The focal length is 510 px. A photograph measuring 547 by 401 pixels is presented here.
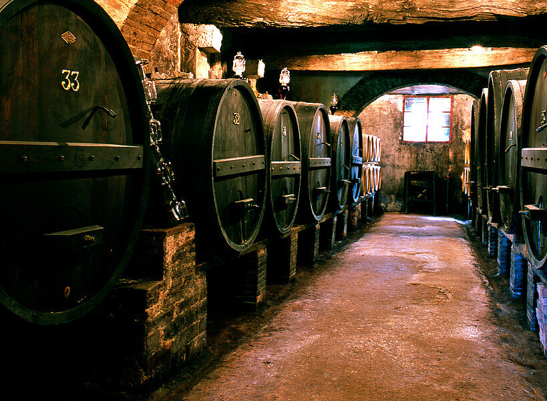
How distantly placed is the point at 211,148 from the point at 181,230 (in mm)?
550

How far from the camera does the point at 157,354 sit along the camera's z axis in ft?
8.55

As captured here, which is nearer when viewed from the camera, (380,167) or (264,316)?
(264,316)

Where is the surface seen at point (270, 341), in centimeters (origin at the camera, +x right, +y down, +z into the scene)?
(-2, 95, 347)

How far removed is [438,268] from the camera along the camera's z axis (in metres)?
6.08

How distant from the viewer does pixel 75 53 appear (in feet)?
6.43

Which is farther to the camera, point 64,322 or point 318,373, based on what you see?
point 318,373

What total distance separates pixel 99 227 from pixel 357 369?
5.75 ft

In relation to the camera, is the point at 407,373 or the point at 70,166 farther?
the point at 407,373

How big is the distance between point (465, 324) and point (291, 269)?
1.81 m

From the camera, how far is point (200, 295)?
3133 mm

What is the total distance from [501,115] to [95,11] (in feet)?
13.3

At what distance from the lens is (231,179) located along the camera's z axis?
3.43 metres

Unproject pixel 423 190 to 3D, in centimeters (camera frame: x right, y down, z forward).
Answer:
(429, -30, 1469)

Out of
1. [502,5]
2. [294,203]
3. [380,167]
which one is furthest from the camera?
[380,167]

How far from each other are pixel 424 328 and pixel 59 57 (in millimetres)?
3096

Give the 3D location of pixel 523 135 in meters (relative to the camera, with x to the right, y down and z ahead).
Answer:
(1.74, -0.45, 3.56)

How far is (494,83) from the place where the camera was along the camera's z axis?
5338mm

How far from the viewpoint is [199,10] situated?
699cm

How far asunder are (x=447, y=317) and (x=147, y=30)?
3.65m

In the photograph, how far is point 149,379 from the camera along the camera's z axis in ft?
8.27

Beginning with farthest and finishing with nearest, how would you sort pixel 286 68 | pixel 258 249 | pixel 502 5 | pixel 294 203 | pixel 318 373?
1. pixel 286 68
2. pixel 502 5
3. pixel 294 203
4. pixel 258 249
5. pixel 318 373

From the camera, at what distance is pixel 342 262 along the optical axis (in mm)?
6377
